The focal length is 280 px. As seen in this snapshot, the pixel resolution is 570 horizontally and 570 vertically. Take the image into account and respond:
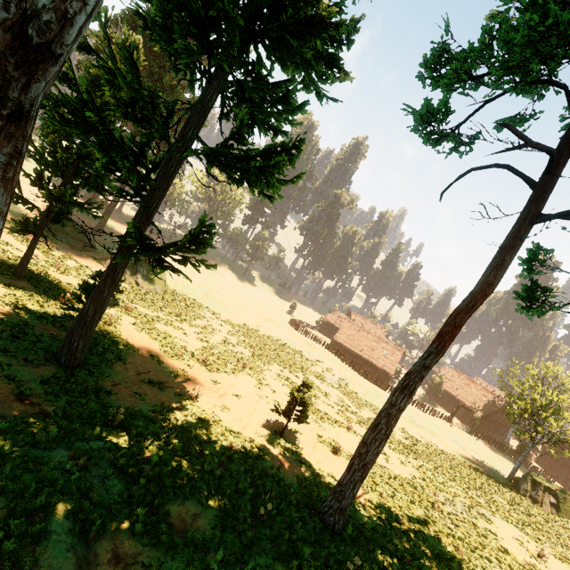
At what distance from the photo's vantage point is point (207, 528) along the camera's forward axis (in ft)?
25.8

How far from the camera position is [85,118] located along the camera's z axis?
31.3 feet

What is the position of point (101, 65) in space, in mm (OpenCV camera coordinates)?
(-6957, -8305, 10781)

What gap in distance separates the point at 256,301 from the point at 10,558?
57.9 metres

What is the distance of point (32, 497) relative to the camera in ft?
19.2

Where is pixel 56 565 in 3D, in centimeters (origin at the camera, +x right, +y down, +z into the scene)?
(-414, 509, 516)

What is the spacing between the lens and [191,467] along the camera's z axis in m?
10.0

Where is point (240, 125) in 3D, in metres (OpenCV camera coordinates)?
(-1.58, -5.71, 10.19)

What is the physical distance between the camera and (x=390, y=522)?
12.8 meters

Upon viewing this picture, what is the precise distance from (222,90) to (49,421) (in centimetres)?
1363

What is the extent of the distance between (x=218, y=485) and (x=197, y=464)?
1.26 meters

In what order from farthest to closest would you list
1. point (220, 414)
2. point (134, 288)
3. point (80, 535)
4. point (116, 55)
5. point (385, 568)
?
point (134, 288)
point (116, 55)
point (220, 414)
point (385, 568)
point (80, 535)

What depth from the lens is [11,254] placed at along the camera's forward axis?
2081 centimetres

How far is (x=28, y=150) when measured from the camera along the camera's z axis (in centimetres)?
1639

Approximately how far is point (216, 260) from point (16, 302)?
205 feet

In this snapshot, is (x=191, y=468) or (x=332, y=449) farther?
(x=332, y=449)

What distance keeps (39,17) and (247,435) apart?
50.0 ft

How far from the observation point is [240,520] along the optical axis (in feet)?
27.3

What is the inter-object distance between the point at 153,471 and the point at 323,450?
441 inches

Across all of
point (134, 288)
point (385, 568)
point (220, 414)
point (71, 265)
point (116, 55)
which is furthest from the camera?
point (134, 288)

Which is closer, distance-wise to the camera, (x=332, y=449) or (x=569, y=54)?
(x=569, y=54)

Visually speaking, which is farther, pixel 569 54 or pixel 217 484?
pixel 217 484

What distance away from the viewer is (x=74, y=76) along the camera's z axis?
9367 mm
